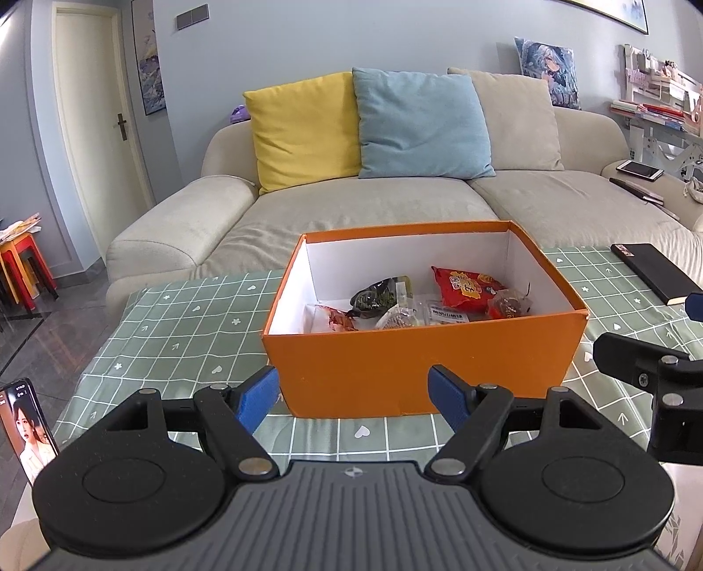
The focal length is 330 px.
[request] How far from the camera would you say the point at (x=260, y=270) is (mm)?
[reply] Maybe 664 mm.
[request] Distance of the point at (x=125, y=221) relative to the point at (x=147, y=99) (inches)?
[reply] Straight line: 41 in.
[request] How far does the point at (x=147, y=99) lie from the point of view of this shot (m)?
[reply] About 1.94 m from the camera.
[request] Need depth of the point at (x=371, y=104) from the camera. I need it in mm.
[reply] It's 958 mm away.
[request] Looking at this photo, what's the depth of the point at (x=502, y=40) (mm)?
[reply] About 1053 mm from the camera.
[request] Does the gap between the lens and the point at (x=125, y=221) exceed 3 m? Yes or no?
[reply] no
